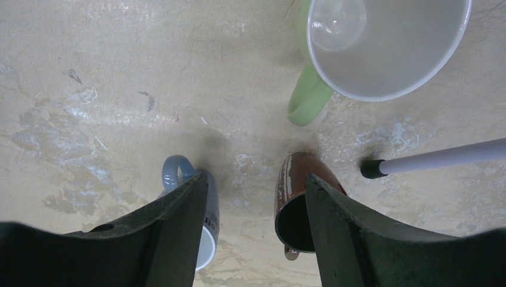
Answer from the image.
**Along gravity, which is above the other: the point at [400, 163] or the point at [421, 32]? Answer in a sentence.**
It's the point at [421, 32].

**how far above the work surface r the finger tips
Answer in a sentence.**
The tips are 125 mm up.

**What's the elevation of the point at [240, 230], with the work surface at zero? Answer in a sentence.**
It's 0 mm up.

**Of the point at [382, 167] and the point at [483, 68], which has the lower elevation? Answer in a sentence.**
The point at [483, 68] is lower.

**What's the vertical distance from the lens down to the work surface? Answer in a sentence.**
It's 245 mm up.

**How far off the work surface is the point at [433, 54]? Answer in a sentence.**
Its height is 96 mm.

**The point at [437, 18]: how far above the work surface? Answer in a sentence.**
Its height is 88 mm.

